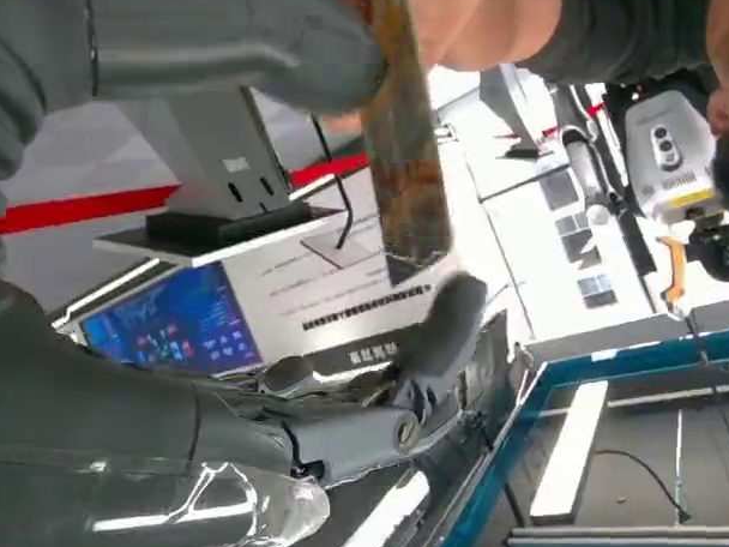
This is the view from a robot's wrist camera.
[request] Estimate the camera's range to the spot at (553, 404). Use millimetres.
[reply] 3803
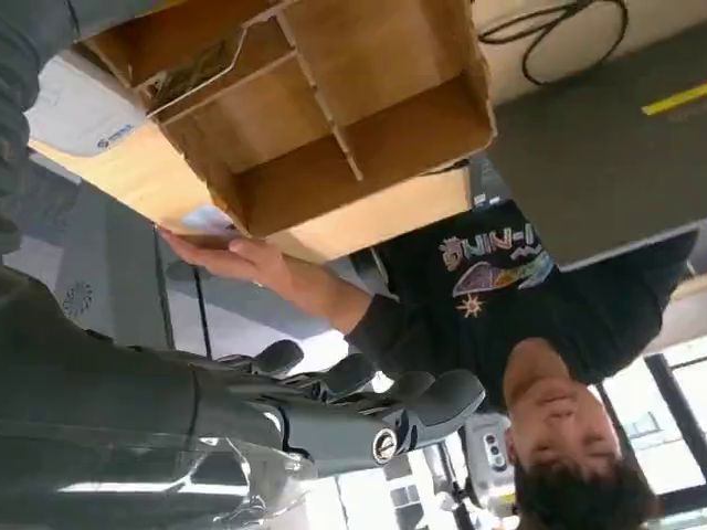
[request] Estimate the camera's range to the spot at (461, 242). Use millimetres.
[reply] 943
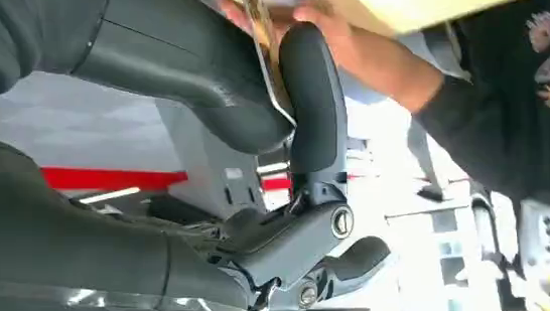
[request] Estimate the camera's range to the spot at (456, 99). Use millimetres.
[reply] 713
